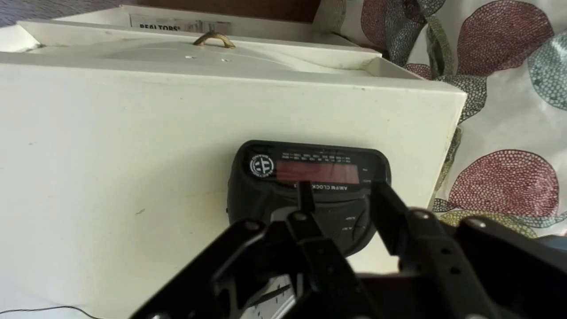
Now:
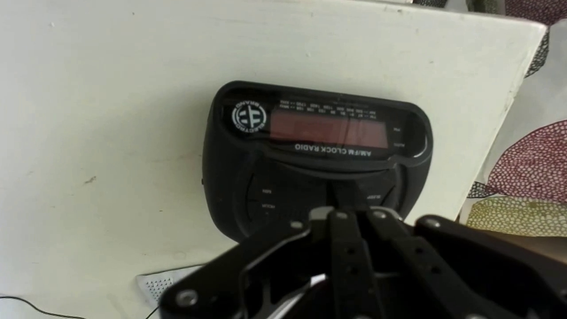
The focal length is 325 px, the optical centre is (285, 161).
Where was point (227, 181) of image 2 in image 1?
[246, 211]
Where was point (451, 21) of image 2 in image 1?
[399, 94]
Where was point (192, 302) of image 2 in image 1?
on the gripper
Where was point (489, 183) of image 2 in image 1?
[449, 200]
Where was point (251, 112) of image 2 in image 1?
[263, 162]
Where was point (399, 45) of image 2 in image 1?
[364, 110]
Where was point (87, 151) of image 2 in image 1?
[140, 190]
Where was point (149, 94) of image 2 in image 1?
[188, 149]
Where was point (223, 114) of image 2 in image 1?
[243, 164]
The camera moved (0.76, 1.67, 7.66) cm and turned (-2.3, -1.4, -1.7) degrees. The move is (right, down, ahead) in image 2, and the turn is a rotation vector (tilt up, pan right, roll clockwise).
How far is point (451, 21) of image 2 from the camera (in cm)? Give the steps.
Same point in image 1: (399, 94)
Lens distortion: small
Without the rotation = (399, 94) rotated by (2.3, 1.4, 1.7) degrees = (411, 83)
Disparity in y = 83 - 21 = 62 px
Pixels from centre = 83 - 161 = -78 px
Depth = (focal length · move down - pixels from centre · move ahead) / disparity = (325 · 1.67 - (-78) · 7.66) / 62 = (542.75 - (-597.48)) / 62 = 1140.23 / 62 = 18.4 cm
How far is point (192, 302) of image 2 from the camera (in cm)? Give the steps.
Same point in image 1: it moves with the camera, so can't triangulate
Depth ≈ 8.4 cm
